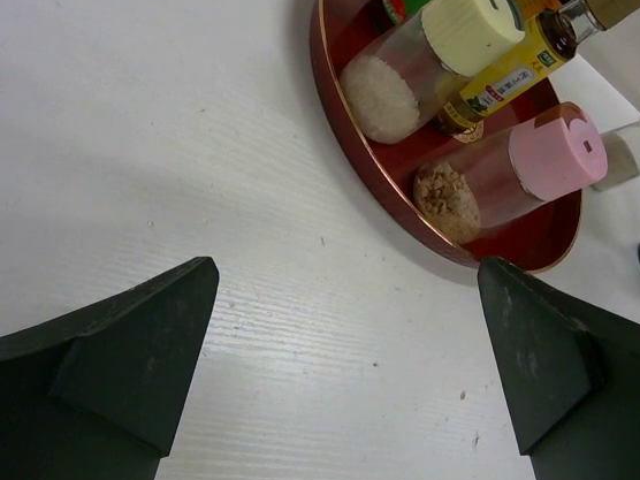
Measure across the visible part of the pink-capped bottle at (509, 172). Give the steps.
Real size ≈ 5.1 cm
Opposite edges: (492, 135), (527, 212)
Size in the image = sqrt((527 - 492)^2 + (212 - 135)^2) = 85 px
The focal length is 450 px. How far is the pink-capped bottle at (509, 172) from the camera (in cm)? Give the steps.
Distance = focal length * real size / size in the image = 450 * 5.1 / 85 = 27.0 cm
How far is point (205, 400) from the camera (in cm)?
18.7
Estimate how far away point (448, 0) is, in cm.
22.8
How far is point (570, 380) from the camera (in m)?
0.085
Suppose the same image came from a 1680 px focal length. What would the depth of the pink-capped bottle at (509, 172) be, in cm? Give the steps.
Distance = focal length * real size / size in the image = 1680 * 5.1 / 85 = 100.8 cm
